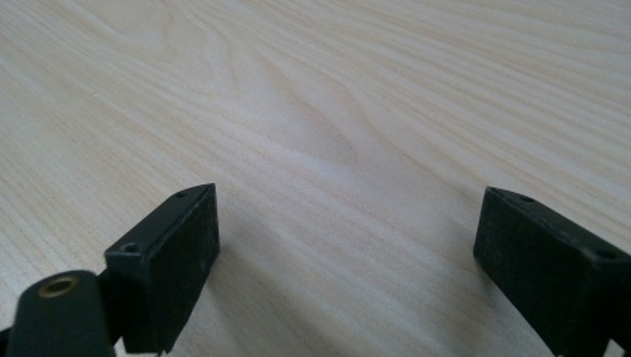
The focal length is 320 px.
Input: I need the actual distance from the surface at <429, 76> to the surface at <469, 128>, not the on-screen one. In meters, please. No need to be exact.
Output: 0.03 meters
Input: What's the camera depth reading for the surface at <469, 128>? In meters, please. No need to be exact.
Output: 0.12 meters
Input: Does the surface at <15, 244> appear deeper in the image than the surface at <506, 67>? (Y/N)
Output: N
